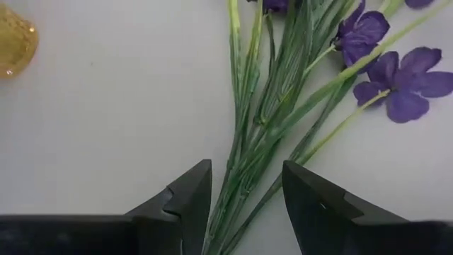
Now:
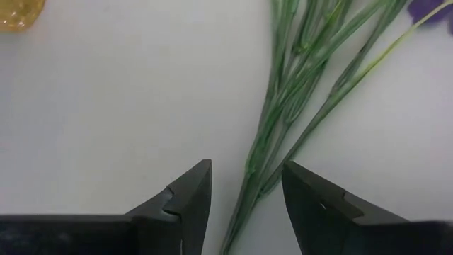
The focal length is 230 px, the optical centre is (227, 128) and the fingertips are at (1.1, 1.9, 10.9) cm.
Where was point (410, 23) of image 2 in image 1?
[355, 104]
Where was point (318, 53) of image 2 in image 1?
[273, 133]
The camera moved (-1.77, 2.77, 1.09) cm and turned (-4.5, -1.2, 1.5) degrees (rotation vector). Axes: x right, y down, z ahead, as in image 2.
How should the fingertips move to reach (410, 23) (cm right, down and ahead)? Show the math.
Same point in image 1: (355, 104)
Lens distortion: small
Corrected for the turn = (355, 104) rotated by (4.5, 1.2, -1.5) degrees = (362, 82)
Disparity in y = 82 − 23 = 59 px
Pixels from centre = 82 − 128 = -46 px
Depth = (focal length × move down − pixels from centre × move ahead) / disparity = (230 × 2.77 − (-46) × 1.09) / 59 = (637.1 − (-50.14)) / 59 = 687.24 / 59 = 11.6 cm
Right of the camera ≈ 9.4 cm
Down from the camera ≈ -5.4 cm
Offset = (right, down, depth) − fingertips = (9.4, -5.4, 11.6) − (1.1, 1.9, 10.9) = (8.3, -7.3, 0.7) cm
Between the fingers? no
